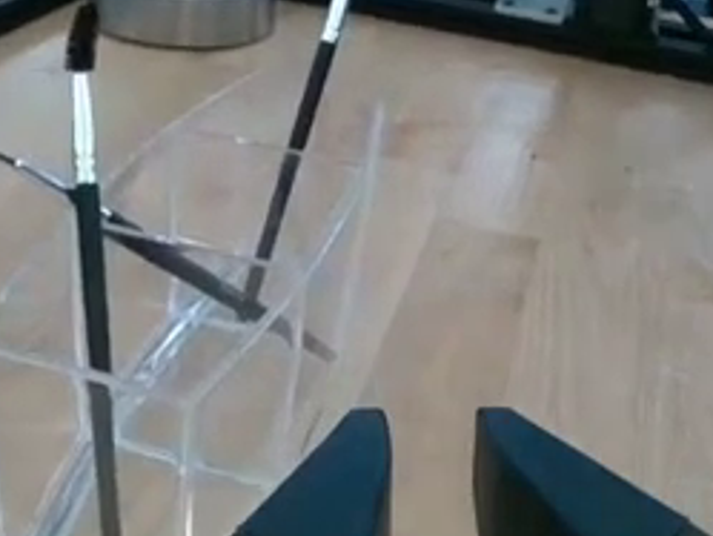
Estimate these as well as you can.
Question: Is the surface at x=178, y=78 set back farther from the camera than the surface at x=61, y=439? Write 1 for yes and 0 for no.
Answer: 1

Question: So how far away from us is the surface at x=173, y=342 in this picture, in centimetres?
Answer: 33.4 centimeters

Question: Depth reading at the surface at x=697, y=15, in centimetres?
Answer: 65.7 centimeters

Question: Could you estimate how far the surface at x=660, y=187 is from the camera, in centimetres?
Answer: 49.7 centimeters

Question: I want to know how far the surface at x=459, y=356 is from the camera. [centimetres]
Answer: 34.8 centimeters

Question: The surface at x=61, y=439 is how far from the surface at x=697, y=15, in centimetres?
Answer: 54.7 centimeters

